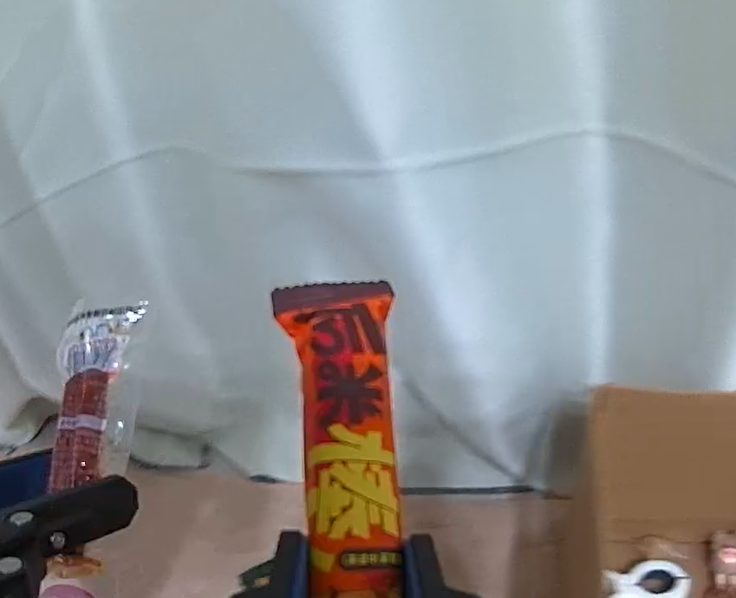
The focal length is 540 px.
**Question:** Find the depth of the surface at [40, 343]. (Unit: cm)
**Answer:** roughly 36.9 cm

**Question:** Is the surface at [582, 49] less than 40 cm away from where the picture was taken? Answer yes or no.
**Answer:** yes

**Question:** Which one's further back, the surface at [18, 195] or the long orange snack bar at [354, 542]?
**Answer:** the surface at [18, 195]

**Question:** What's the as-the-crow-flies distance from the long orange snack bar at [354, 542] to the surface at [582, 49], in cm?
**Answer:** roughly 23.0 cm

